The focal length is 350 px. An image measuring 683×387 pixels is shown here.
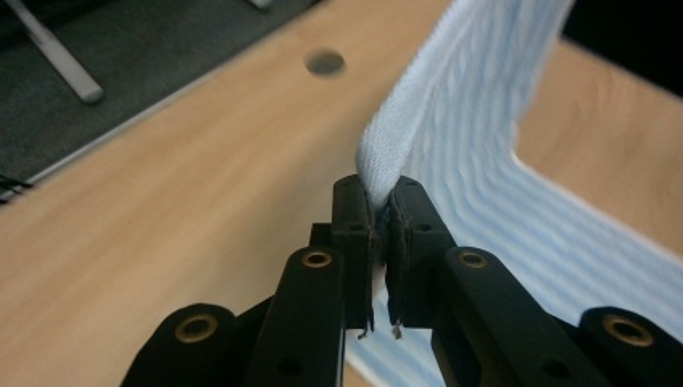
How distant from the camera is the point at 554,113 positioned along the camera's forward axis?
0.404m

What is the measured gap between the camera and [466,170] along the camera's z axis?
353 millimetres

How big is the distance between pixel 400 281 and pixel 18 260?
382 millimetres

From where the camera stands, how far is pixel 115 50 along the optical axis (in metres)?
1.383

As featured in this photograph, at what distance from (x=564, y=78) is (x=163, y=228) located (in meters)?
0.492

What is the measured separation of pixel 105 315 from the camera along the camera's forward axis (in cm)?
29.1

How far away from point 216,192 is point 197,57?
1.243 meters

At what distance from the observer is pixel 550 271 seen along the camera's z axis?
31.4 cm

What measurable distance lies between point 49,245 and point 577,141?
1.791ft

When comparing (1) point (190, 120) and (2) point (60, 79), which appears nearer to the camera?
(1) point (190, 120)

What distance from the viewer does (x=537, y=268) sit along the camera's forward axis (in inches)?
12.39

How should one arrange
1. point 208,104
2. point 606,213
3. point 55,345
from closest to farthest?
point 55,345 < point 606,213 < point 208,104

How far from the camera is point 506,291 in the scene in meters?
0.064

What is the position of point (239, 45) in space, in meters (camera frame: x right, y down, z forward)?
(-0.415, -0.598, 1.408)

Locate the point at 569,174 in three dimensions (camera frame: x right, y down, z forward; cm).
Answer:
(23.8, -2.0, 36.4)

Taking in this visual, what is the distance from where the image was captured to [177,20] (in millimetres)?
1478

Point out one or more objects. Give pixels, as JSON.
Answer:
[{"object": "towel", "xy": [419, 131]}]

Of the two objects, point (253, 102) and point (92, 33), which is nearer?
point (253, 102)
